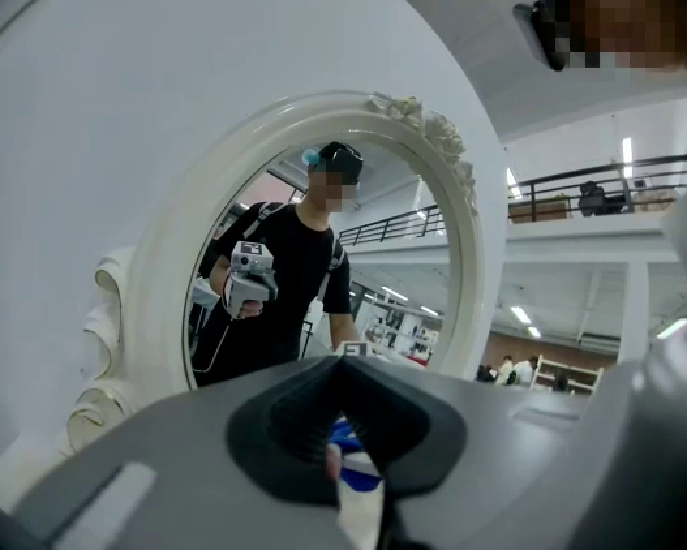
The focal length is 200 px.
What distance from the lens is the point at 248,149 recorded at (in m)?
0.16

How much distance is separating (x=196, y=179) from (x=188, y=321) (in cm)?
14.7

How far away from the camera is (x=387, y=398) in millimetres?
76

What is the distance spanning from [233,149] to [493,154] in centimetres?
82.6

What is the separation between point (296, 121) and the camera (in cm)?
17.4

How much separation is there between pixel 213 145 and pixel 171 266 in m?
0.12

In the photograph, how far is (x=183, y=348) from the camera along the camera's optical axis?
0.17 meters

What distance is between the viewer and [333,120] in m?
0.20

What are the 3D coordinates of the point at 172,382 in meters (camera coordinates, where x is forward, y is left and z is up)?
(0.153, 0.177, -0.118)

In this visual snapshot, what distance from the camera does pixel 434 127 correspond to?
10.37 inches

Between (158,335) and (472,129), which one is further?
(472,129)

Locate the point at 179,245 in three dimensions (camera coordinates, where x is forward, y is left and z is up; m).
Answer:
(0.142, 0.146, 0.024)

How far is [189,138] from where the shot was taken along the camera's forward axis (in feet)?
0.44

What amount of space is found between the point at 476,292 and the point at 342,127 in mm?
387

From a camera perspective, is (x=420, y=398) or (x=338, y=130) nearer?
(x=420, y=398)

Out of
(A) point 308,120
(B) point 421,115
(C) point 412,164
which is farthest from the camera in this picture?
(C) point 412,164

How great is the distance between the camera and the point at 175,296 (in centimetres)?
14.9

